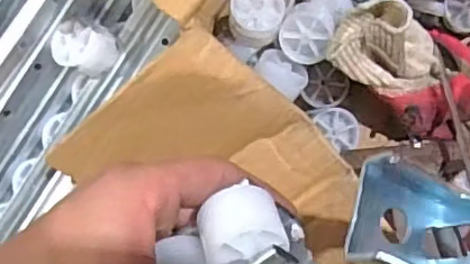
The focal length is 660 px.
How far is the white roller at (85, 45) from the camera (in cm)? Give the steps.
Opposite edges: (52, 36), (117, 59)
Physical size: about 4.4 cm
Apparent size = sqrt((117 - 52)^2 + (59 - 36)^2) = 69 px
Distance from the camera = focal length * physical size / apparent size = 660 * 4.4 / 69 = 42.1 cm
